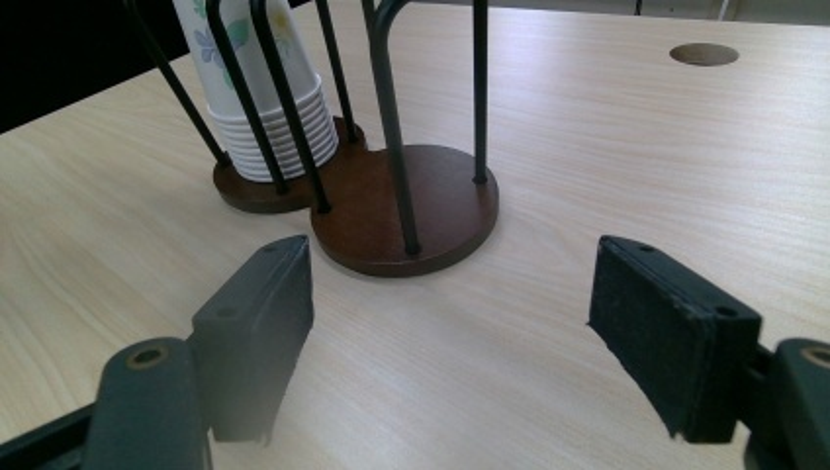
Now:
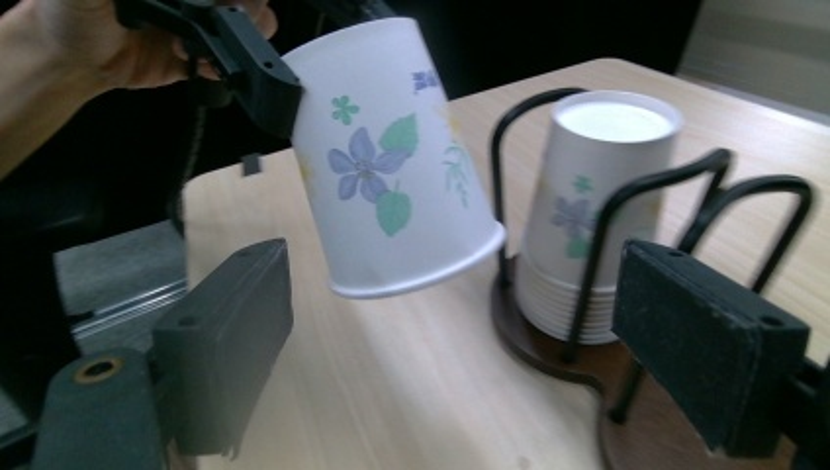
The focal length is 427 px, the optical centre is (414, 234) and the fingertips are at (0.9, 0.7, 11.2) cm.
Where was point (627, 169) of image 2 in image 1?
out of view
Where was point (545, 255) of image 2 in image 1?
[216, 94]
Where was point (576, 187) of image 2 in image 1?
[198, 12]
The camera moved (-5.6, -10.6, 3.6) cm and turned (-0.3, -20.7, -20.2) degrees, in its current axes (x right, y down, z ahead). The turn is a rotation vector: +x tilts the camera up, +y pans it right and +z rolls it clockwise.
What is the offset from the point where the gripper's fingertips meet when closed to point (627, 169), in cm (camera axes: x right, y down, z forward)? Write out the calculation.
Same point in image 1: out of view, so can't triangulate
Depth by eye ≈ 17.7 cm
Right of the camera = (x - centre x) · depth / focal length = (627 - 414) · 17.7 / 427 = 8.8 cm
Down from the camera = (y - centre y) · depth / focal length = (169 - 234) · 17.7 / 427 = -2.7 cm
From the fingertips = (right, down, depth) - fingertips = (8.8, -2.7, 17.7) - (0.9, 0.7, 11.2) = (7.9, -3.4, 6.5) cm
Is that point where the fingertips would close? no
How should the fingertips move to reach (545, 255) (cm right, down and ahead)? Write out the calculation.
Same point in image 1: (216, 94)
Lens distortion: small
Corrected for the turn = (216, 94) rotated by (0.3, 20.7, 20.2) degrees = (435, 72)
Disparity in y = 72 - 255 = -183 px
Pixels from centre = 72 - 234 = -162 px
Depth = (focal length · move down - pixels from centre · move ahead) / disparity = (427 · (-10.6) - (-162) · 3.6) / (-183) = (-4526.2 - (-583.2)) / (-183) = -3943 / (-183) = 21.5 cm
Right of the camera = (x - centre x) · depth / focal length = (545 - 414) · 21.5 / 427 = 6.6 cm
Down from the camera = (y - centre y) · depth / focal length = (255 - 234) · 21.5 / 427 = 1.1 cm
From the fingertips = (right, down, depth) - fingertips = (6.6, 1.1, 21.5) - (0.9, 0.7, 11.2) = (5.7, 0.4, 10.3) cm
Is that point where the fingertips would close? no
